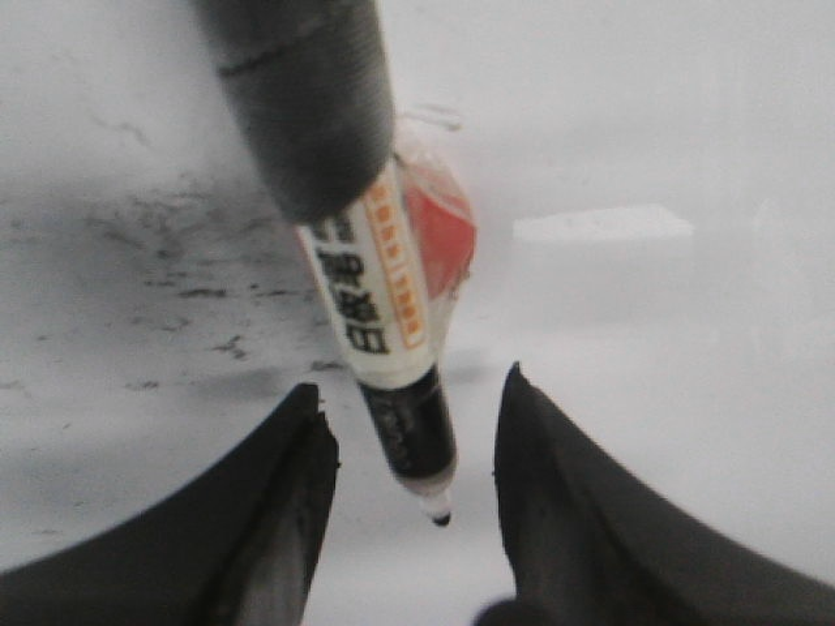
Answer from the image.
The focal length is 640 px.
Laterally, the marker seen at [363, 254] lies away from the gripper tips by 7 millimetres left.
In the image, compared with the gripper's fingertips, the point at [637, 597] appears lower.
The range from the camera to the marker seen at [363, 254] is 85 millimetres.
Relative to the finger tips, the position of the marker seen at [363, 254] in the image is higher.
